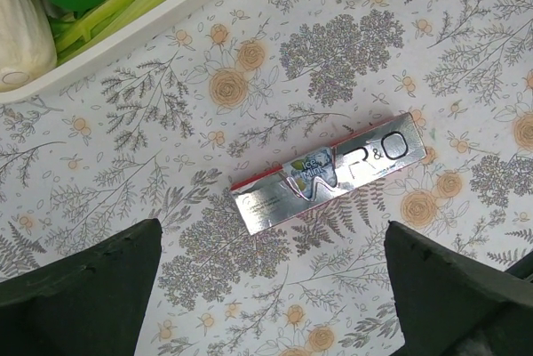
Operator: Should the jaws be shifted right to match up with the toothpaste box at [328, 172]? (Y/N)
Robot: Y.
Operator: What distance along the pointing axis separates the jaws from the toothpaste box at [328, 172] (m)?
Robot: 0.156 meters.
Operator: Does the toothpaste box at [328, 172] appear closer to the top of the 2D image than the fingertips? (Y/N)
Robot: Y.
